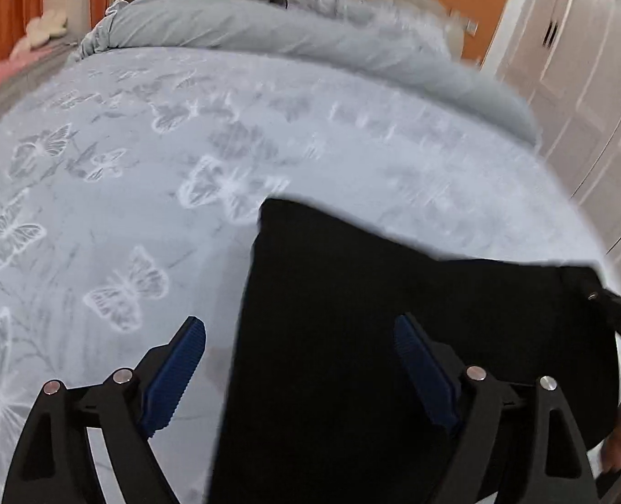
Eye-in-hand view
### Say the depth of the surface at (282,139).
A: 0.181 m
B: 0.379 m
B

### Looking at this photo, what's the depth of the surface at (394,116)?
A: 0.833 m
B: 0.545 m
B

### how far behind the surface at (127,375), depth-wise, is the surface at (463,151)?
A: 0.219 m
B: 0.462 m
C: 0.104 m
D: 0.049 m
B

### Quick check: how far is the surface at (506,254) from the surface at (127,375)?
A: 0.220 m
B: 0.439 m
B

### What's the camera depth reading for the surface at (289,443)?
A: 0.146 m
B: 0.280 m
A

### What distance separates the surface at (506,254) from the camera?
A: 0.674 m
B: 0.339 m
B

### The surface at (338,388) closer than 0.07 m to the lens?
A: No
B: Yes
A

